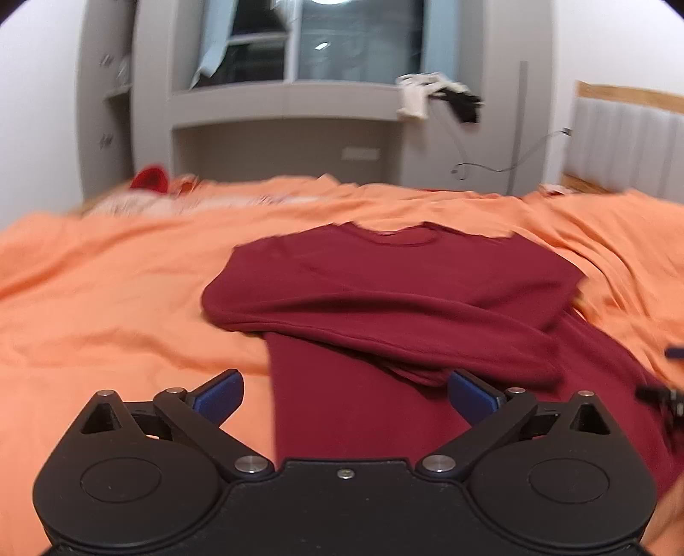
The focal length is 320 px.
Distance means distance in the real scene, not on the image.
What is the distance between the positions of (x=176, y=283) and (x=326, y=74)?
7.827ft

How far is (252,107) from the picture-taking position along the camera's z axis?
1.482 m

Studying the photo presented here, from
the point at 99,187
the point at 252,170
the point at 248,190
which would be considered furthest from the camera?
the point at 252,170

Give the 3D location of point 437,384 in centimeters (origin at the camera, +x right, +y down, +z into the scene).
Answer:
(6.4, 6.5, 21.7)

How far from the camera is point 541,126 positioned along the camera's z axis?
1584mm

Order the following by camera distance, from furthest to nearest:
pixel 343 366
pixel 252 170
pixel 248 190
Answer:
pixel 252 170 > pixel 248 190 > pixel 343 366

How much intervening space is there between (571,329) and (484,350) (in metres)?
0.140

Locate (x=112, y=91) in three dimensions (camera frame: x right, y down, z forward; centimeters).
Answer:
(-151.2, -129.7, 129.8)

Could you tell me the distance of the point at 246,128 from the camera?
1.963 metres

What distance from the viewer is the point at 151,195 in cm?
82.8

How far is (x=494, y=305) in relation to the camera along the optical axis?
33.1 cm

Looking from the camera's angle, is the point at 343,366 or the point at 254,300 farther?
the point at 254,300

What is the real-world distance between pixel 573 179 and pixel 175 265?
1657mm

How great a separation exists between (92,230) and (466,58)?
2241 mm

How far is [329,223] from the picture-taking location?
0.560 m

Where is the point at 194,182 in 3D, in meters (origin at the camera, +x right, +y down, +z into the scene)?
(-0.625, -0.449, 1.133)

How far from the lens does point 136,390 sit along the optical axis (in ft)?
0.608

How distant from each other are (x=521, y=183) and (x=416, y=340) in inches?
78.87

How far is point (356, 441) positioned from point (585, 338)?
0.263 meters

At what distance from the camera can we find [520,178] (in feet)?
5.763

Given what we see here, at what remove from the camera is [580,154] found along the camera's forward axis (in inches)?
44.13

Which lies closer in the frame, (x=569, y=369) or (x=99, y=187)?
(x=569, y=369)

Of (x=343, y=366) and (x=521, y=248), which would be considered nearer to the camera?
(x=343, y=366)
